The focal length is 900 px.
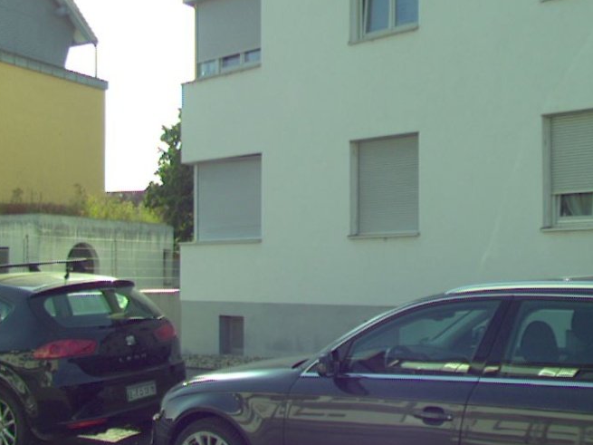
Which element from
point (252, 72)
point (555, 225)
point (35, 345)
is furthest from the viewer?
point (252, 72)

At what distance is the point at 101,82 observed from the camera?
96.1 ft

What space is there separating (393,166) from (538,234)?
248 centimetres

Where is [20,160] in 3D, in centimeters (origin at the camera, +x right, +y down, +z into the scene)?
(-808, -175, 2605)

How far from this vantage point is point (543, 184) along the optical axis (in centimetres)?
1107

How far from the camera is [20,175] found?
26046 millimetres

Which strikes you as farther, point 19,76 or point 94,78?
point 94,78

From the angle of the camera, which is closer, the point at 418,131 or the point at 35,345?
the point at 35,345

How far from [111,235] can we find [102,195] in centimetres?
535

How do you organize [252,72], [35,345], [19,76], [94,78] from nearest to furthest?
[35,345] → [252,72] → [19,76] → [94,78]

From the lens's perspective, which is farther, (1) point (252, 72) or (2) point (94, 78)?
(2) point (94, 78)

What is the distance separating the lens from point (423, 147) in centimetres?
1221

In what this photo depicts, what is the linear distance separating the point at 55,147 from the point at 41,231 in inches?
248

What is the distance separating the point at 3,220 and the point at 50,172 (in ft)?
16.7

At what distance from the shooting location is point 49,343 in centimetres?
681

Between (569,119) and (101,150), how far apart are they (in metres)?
20.7

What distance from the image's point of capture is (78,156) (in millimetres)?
28340

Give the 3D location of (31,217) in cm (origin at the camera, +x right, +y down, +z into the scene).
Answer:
(-650, -10, 2177)

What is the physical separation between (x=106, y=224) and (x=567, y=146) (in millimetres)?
15474

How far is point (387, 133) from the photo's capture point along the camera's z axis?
1273cm

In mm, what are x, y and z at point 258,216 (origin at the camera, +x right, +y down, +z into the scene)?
(-622, -89, 14494)

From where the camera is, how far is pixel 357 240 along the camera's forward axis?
509 inches

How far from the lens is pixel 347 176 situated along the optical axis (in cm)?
1309
